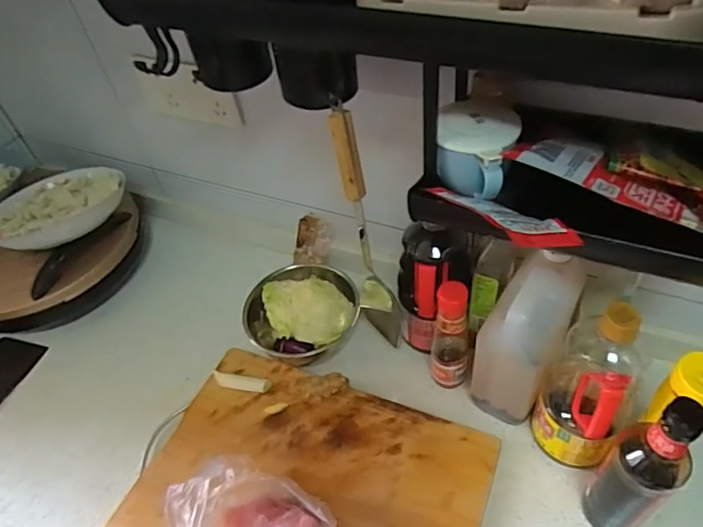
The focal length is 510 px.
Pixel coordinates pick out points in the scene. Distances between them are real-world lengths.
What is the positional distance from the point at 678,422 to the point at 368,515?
1.140 feet

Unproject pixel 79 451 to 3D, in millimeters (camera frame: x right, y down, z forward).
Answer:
(-345, 241, 676)

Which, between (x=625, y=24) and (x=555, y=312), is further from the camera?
(x=555, y=312)

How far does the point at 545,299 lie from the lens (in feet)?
1.767

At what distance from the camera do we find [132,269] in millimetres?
888

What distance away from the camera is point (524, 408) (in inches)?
24.20

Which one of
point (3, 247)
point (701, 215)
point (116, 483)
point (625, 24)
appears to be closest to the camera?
point (625, 24)

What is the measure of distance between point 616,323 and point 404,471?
312 mm

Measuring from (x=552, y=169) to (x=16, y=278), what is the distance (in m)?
0.731

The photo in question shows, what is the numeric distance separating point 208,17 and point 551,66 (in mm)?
290

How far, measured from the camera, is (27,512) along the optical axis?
2.108 feet

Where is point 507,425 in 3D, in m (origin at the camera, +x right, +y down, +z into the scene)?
(0.206, 0.214, 0.654)

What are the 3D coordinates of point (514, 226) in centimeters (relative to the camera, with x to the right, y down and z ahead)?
(12.8, -2.9, 38.8)

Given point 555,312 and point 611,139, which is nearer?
point 611,139

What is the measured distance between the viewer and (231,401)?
71.1 cm

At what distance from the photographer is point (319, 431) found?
666mm

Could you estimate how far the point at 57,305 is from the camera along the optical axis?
784 mm

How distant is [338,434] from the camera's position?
660 mm

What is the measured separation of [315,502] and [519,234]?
36.1 centimetres

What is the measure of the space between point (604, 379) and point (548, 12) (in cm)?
34.0

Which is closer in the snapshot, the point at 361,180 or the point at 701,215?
the point at 701,215

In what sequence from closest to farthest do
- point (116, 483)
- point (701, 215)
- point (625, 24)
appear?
point (625, 24) → point (701, 215) → point (116, 483)

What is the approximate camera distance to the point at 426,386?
714mm
